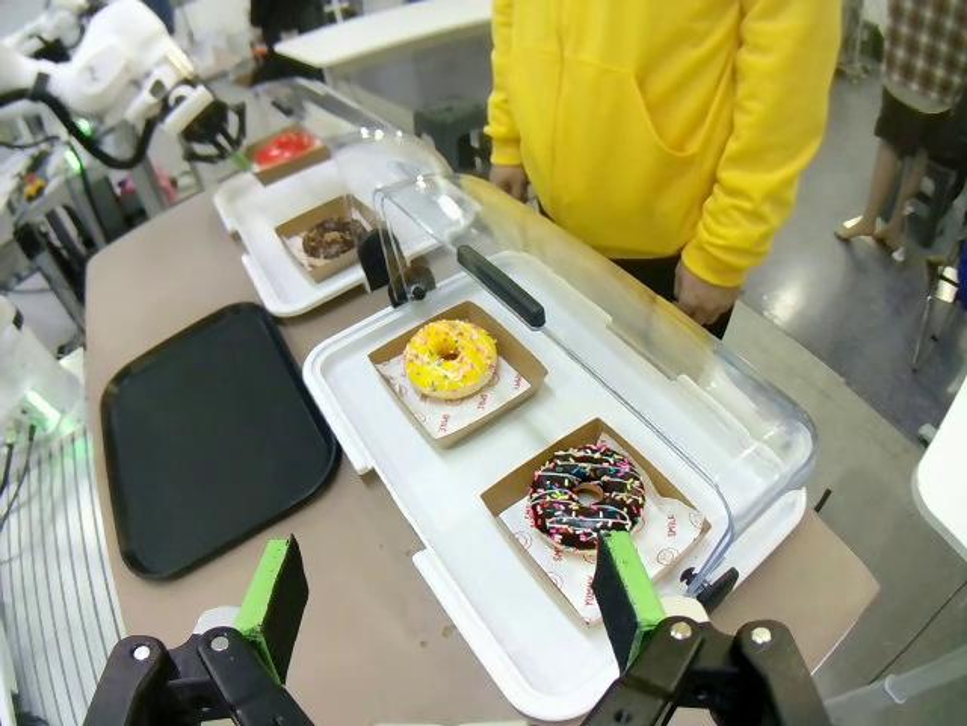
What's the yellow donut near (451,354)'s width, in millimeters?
95
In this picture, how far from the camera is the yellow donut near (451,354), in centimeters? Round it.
58
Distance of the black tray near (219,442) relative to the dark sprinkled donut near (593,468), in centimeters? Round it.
41
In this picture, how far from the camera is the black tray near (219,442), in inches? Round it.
23
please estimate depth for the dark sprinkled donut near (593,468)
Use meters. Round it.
0.46
